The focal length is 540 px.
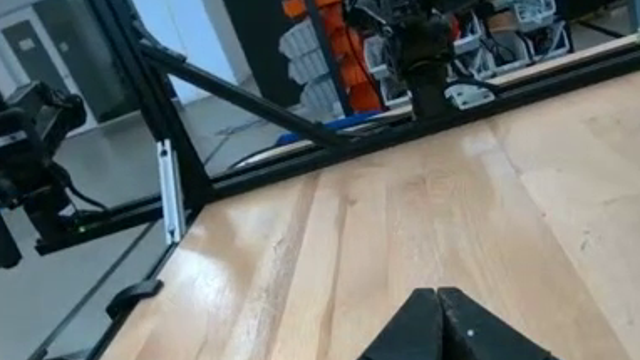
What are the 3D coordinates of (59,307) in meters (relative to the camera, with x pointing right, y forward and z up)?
(-1.334, 2.902, -0.665)

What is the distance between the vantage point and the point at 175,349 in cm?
47.9

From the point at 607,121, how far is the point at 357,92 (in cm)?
242.6

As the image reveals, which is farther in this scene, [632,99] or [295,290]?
[632,99]

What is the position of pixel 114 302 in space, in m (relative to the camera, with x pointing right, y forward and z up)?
(-0.219, 0.601, -0.133)

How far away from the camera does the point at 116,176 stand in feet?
13.847

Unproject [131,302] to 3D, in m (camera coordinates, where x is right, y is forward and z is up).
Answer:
(-0.200, 0.596, -0.133)

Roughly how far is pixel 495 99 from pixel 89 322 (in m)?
2.542

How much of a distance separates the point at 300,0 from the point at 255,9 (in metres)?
1.968

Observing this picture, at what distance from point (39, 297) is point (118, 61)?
9.232ft

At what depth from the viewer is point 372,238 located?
1.745 ft

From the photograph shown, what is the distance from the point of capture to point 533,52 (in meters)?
2.278

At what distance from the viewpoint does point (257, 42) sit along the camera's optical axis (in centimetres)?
484.6

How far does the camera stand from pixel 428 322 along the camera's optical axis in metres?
0.084

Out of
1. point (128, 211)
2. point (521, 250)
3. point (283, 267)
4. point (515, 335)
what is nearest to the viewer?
point (515, 335)

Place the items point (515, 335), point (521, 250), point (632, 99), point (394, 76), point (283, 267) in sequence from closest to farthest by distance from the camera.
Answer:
point (515, 335), point (521, 250), point (283, 267), point (632, 99), point (394, 76)

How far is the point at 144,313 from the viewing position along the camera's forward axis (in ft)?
1.851

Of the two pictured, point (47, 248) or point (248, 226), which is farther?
point (47, 248)

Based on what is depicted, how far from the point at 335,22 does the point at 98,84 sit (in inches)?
114.38

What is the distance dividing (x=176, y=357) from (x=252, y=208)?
299 mm

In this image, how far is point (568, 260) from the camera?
38.1cm

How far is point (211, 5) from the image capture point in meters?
5.315

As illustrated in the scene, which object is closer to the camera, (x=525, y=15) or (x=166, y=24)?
(x=525, y=15)
